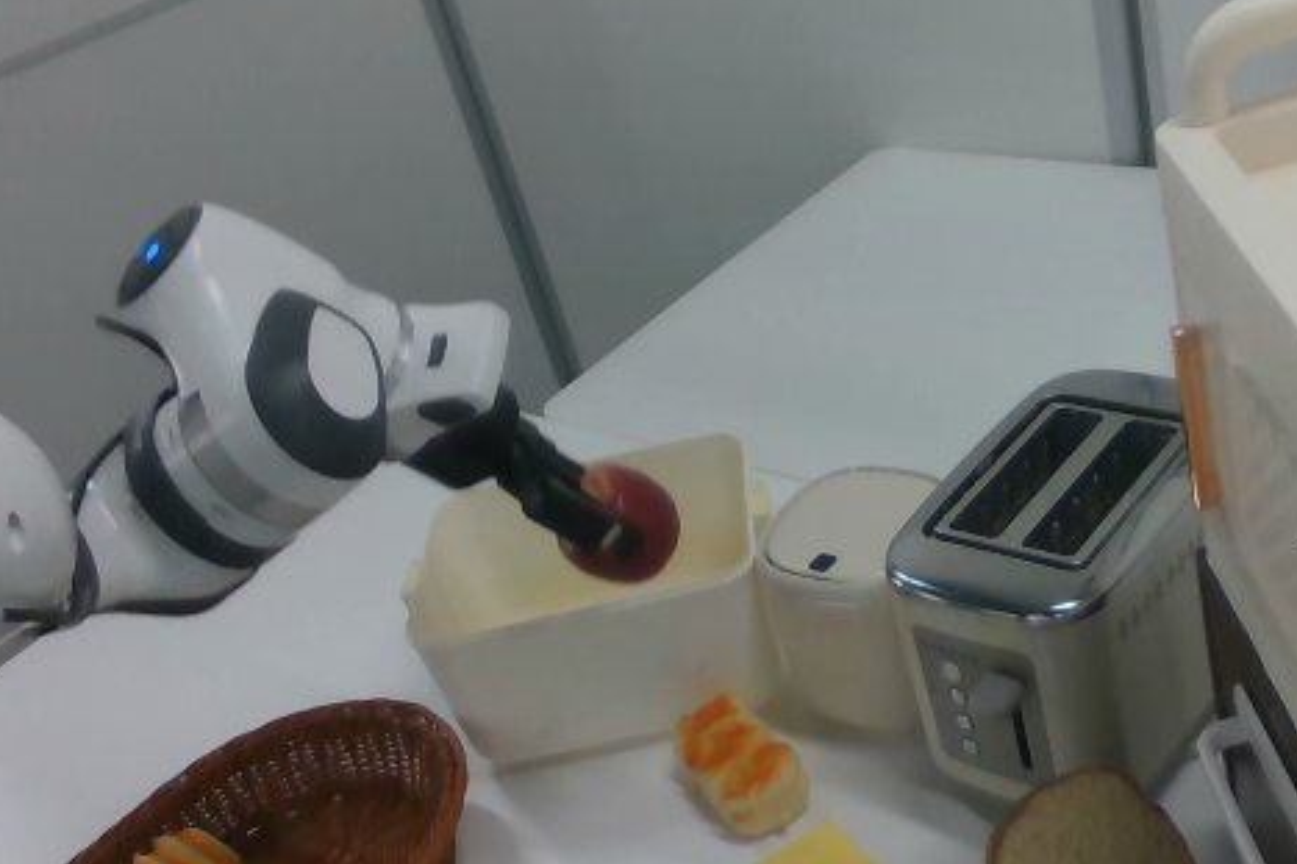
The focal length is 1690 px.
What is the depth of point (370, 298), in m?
0.973
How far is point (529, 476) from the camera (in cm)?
103.9
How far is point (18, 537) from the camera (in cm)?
65.6
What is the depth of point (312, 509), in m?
0.884
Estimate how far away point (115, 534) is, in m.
0.871
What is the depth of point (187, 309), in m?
0.872
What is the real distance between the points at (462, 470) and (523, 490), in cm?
3.9
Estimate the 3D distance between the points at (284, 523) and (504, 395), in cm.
19.1
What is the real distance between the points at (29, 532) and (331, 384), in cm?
22.8
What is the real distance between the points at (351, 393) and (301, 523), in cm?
7.6
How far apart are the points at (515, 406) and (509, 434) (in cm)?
2.0
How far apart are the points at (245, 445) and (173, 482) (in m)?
0.050
